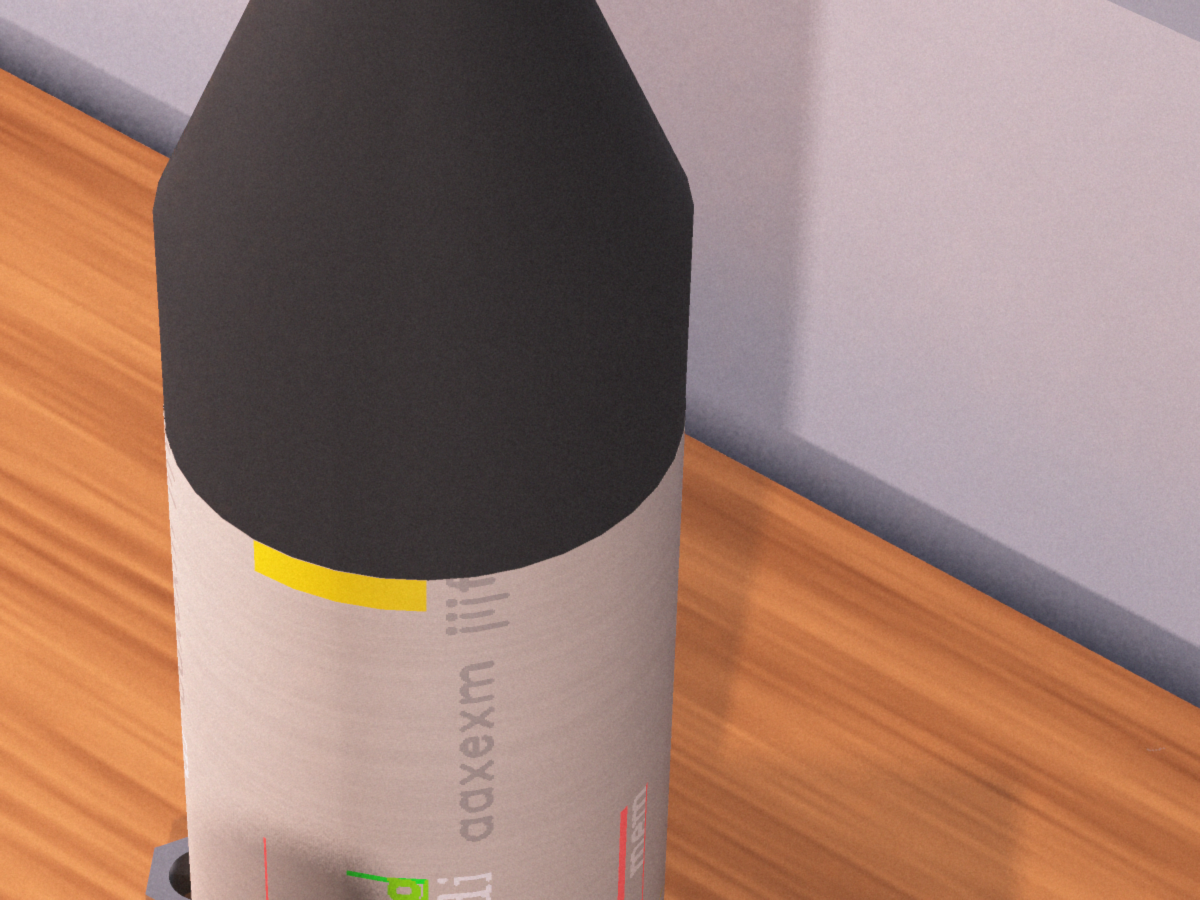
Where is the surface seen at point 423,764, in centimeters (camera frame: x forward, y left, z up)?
(63.9, 2.6, -4.6)

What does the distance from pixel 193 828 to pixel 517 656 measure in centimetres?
8.2

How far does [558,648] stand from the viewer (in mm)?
632

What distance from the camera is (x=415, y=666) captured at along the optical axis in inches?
24.66

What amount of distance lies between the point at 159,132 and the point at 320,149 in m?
0.417

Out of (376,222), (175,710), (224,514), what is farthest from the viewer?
(175,710)

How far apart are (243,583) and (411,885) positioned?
0.058 meters

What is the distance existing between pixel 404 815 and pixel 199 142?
4.23 inches

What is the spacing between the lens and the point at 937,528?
894 millimetres

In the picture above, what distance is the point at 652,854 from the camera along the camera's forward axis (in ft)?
2.252

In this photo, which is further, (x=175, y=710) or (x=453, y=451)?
(x=175, y=710)

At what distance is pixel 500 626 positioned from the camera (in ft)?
2.047

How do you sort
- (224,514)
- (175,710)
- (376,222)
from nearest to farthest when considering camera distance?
(376,222) < (224,514) < (175,710)

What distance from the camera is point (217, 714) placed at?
0.654m

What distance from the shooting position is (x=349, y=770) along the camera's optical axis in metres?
0.642

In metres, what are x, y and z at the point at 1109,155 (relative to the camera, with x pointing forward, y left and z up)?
(0.809, -0.093, 0.054)

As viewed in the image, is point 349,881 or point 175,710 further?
point 175,710

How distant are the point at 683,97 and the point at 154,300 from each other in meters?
0.116

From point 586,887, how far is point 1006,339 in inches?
8.57

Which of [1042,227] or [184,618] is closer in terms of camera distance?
[184,618]

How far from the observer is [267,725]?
25.36 inches

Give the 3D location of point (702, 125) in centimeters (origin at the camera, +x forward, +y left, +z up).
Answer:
(87.7, -2.0, 6.4)

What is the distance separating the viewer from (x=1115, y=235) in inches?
32.23
